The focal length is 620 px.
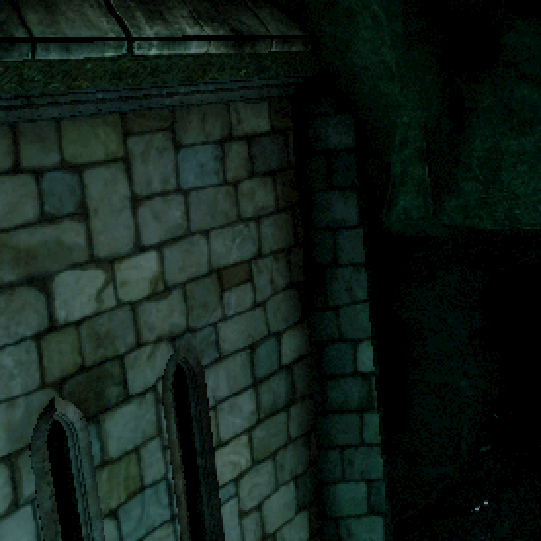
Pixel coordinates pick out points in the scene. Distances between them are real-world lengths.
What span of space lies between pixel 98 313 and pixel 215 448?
5.12 ft

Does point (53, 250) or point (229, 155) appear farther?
point (229, 155)

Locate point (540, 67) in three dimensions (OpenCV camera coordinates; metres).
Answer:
(2.09, -1.60, 4.71)

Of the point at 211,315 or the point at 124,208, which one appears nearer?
the point at 124,208

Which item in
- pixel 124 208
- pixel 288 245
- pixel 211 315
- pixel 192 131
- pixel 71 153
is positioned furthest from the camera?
pixel 288 245

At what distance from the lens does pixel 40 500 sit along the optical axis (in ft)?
13.4

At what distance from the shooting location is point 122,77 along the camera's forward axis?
378cm

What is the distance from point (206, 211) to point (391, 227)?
1664mm

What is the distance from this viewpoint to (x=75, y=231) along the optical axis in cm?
395

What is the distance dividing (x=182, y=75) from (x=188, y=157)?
0.63 metres

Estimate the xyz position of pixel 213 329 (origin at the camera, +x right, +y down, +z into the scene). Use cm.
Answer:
(-44, 41, 488)

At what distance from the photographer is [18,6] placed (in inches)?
134

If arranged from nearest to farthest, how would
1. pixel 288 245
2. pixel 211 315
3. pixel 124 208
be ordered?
pixel 124 208 < pixel 211 315 < pixel 288 245

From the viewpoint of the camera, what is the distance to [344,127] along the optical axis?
17.0ft

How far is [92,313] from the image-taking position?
4.13 meters

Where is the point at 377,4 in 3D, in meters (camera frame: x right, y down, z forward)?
(0.80, -2.01, 4.46)

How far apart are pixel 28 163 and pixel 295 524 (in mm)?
3945

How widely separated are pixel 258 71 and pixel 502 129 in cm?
203

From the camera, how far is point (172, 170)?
14.4 feet

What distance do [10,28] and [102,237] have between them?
55.5 inches

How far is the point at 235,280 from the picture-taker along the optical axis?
196 inches

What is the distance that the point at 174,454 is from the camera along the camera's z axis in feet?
15.6
